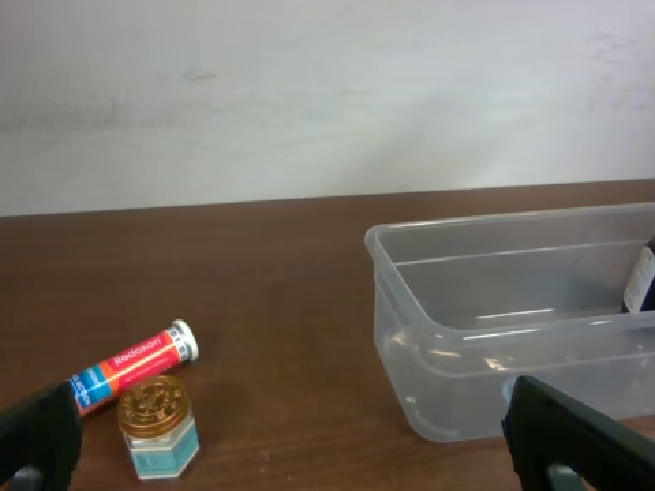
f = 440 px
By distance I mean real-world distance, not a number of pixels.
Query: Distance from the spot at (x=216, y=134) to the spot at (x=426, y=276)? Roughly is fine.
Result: 35 centimeters.
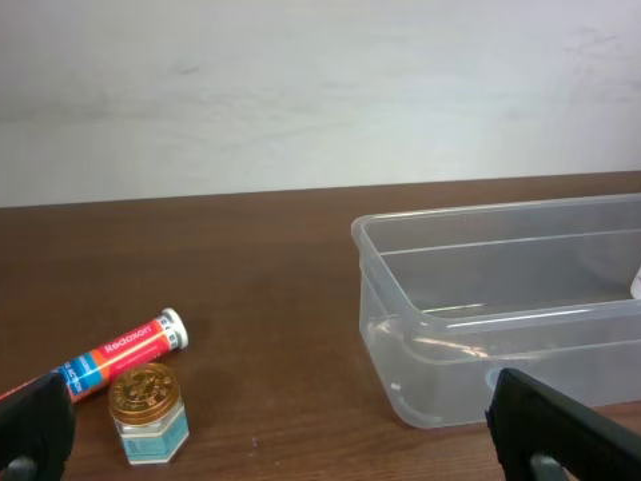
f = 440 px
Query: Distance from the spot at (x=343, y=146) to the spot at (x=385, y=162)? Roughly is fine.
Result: 7 centimeters.
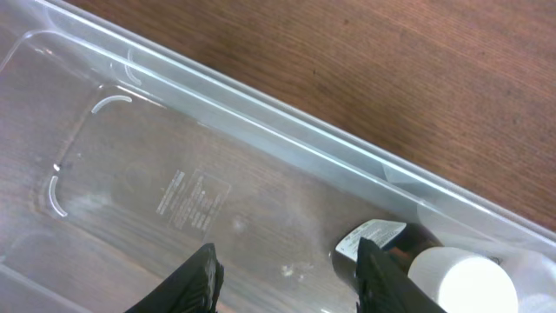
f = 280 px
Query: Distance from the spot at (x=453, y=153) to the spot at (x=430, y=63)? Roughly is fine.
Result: 8 centimeters.
